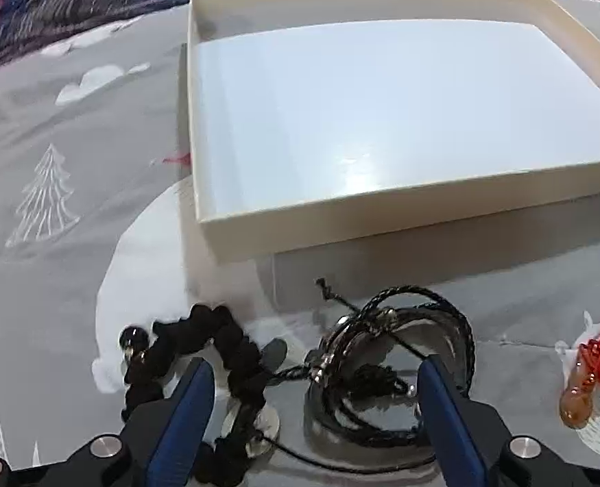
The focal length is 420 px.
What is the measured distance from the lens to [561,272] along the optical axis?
182 millimetres

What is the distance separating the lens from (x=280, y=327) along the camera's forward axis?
0.573 ft

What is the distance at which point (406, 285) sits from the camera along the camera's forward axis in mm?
173

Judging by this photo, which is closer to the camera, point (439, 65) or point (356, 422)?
point (356, 422)

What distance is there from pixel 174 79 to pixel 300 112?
10.1 cm

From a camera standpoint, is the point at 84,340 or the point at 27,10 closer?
the point at 84,340

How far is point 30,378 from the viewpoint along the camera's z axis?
16.2 cm

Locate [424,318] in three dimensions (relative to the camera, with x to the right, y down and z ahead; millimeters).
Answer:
(52, 31, 171)

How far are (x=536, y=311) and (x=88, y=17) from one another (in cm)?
117.4

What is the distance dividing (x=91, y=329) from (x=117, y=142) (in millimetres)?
124

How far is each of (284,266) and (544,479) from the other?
0.472ft

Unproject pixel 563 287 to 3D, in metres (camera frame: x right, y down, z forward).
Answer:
(0.128, 0.020, 0.178)

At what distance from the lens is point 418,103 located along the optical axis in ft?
0.83

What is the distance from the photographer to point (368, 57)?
28.4 cm

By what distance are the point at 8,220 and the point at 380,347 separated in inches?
8.86

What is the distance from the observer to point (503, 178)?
176mm

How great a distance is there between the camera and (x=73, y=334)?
17.5 centimetres

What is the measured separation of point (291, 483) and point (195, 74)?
0.783ft

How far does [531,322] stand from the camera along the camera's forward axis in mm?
169

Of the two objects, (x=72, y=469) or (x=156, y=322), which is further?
(x=156, y=322)

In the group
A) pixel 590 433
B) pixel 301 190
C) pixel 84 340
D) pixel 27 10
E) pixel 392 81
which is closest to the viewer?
pixel 590 433

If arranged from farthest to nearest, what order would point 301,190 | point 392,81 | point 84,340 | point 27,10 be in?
1. point 27,10
2. point 392,81
3. point 301,190
4. point 84,340

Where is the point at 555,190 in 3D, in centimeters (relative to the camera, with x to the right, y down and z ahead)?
(13.5, -3.0, 19.4)
